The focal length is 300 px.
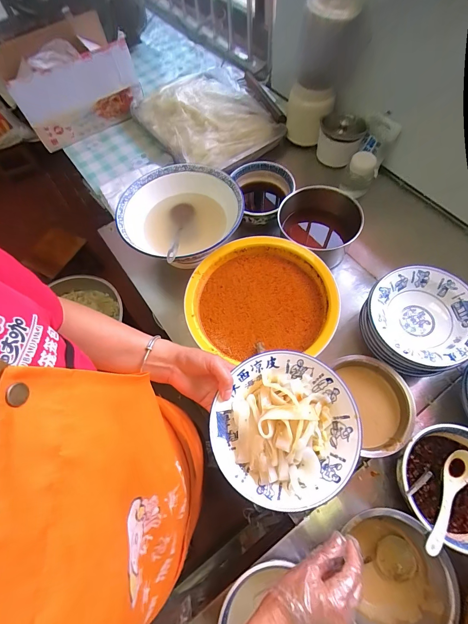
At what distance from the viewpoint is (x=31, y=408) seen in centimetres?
18.9

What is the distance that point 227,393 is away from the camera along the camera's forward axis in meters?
0.423

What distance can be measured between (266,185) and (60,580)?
36.66 inches

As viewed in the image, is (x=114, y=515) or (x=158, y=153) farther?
(x=158, y=153)

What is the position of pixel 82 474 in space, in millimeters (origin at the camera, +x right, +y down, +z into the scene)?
(-103, 110, 203)

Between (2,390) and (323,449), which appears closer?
(2,390)

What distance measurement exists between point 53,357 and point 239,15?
67.99 inches

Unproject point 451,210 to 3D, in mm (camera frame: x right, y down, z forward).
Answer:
(613, -285, 843)

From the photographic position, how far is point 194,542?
113.5 centimetres

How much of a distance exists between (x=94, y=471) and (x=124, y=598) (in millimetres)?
106

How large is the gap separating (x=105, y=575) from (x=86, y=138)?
1.238 metres

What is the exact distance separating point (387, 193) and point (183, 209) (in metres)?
0.600

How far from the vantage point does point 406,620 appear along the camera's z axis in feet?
1.515

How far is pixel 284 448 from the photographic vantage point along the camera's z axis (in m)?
0.386

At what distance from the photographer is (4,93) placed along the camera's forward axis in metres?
1.626

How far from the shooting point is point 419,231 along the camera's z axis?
910mm

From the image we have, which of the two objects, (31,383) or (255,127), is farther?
(255,127)

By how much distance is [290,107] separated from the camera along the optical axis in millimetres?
926

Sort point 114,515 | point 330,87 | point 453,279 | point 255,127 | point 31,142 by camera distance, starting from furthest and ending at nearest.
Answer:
point 31,142, point 255,127, point 330,87, point 453,279, point 114,515

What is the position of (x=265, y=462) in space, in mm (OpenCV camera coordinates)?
(41, 196, 390)

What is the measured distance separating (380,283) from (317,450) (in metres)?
0.360

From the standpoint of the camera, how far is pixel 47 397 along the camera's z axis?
19.9 centimetres

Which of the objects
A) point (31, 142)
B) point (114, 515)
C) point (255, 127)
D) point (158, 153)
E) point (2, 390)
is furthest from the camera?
point (31, 142)
